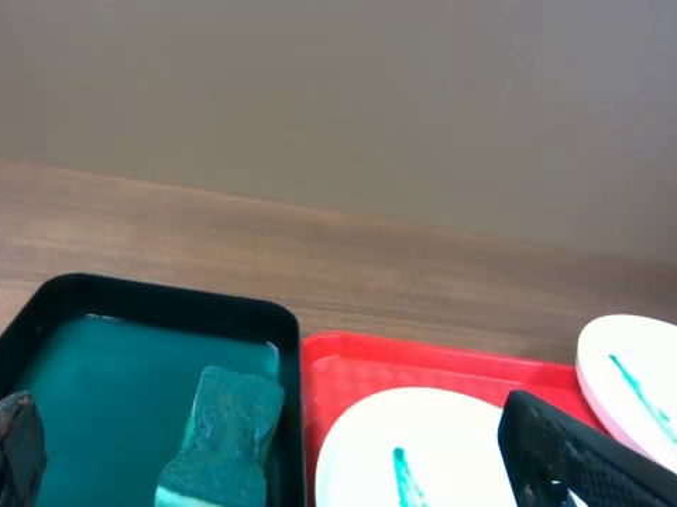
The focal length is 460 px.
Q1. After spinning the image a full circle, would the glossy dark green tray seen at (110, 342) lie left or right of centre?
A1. left

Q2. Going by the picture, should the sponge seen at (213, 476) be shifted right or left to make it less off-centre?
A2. right

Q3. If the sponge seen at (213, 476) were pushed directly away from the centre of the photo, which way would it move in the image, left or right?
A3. left

